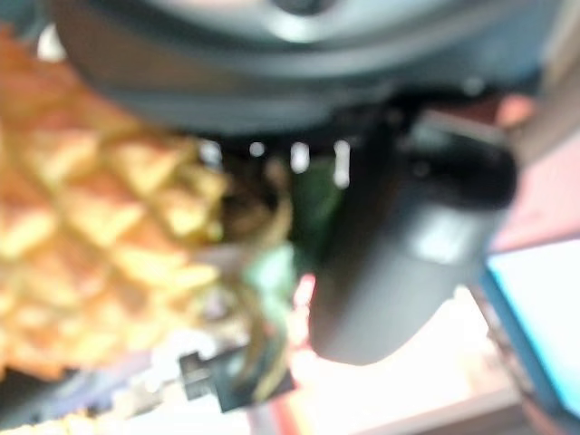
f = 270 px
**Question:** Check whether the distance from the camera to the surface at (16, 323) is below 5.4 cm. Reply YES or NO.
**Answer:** NO

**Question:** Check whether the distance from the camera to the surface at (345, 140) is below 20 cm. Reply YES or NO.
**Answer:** YES

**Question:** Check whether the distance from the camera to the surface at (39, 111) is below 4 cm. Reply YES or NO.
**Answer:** NO

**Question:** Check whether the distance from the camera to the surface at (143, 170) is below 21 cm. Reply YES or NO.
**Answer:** YES

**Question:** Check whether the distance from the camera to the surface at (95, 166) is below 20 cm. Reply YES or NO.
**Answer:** YES

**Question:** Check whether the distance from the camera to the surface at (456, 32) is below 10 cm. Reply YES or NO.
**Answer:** YES

